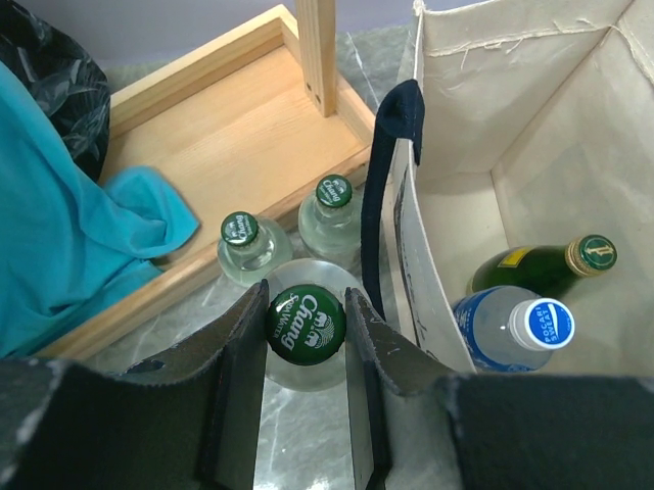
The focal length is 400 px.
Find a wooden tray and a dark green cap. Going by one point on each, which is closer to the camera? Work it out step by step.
Wooden tray: pixel (241, 123), depth ≈ 49.7 cm
Dark green cap: pixel (239, 229), depth ≈ 29.0 cm
Compare the depths: 29.0 < 49.7
Closer to the camera: dark green cap
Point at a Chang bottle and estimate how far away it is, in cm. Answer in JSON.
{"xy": [546, 271], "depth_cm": 30.5}
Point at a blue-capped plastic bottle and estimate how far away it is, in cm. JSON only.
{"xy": [512, 327], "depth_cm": 24.3}
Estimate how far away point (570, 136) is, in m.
0.320
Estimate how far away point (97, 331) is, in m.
0.387
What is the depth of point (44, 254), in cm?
39.5
